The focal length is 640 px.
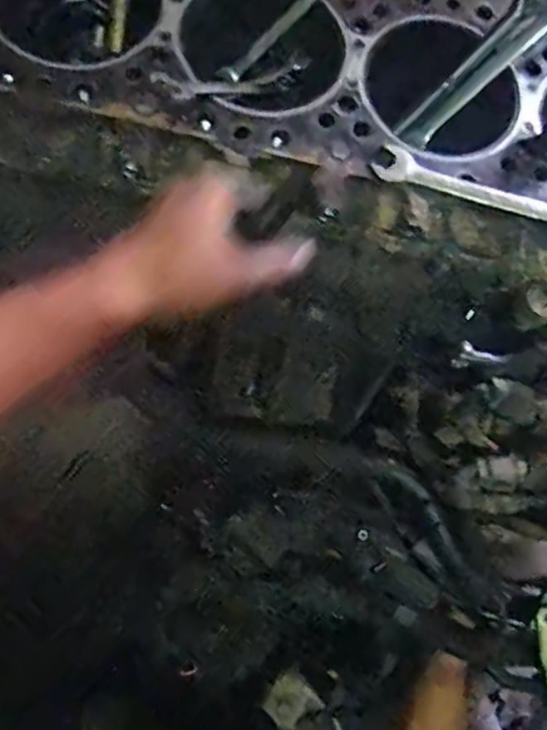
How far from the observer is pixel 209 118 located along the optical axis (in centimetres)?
50.3

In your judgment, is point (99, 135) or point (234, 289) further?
point (99, 135)

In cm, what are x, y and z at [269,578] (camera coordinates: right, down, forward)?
(-0.4, 21.9, 66.9)

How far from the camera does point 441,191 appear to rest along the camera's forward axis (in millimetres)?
509

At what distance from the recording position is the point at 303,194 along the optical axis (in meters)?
0.512

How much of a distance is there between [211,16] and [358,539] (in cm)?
50.7

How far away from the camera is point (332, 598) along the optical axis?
655 mm

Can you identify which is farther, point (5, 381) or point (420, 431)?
point (420, 431)

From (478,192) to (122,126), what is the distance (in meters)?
0.293

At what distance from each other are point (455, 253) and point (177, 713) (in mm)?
519

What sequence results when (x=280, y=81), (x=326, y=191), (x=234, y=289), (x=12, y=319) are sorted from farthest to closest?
(x=280, y=81) → (x=326, y=191) → (x=234, y=289) → (x=12, y=319)

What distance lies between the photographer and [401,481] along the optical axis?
2.059 feet

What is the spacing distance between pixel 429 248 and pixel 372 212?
2.22 inches

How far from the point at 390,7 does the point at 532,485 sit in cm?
43.6

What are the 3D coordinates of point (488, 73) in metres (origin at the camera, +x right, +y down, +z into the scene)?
(0.190, -0.257, 0.550)

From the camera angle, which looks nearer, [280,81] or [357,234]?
[357,234]

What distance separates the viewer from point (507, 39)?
0.536 metres

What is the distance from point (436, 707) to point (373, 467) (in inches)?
10.61

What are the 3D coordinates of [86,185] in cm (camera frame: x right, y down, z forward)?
(-15.1, -14.5, 51.7)

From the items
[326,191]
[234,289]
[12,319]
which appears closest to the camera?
[12,319]

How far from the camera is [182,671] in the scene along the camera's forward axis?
26.01 inches

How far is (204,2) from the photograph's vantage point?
53.6 centimetres

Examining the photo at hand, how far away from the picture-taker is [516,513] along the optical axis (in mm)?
571
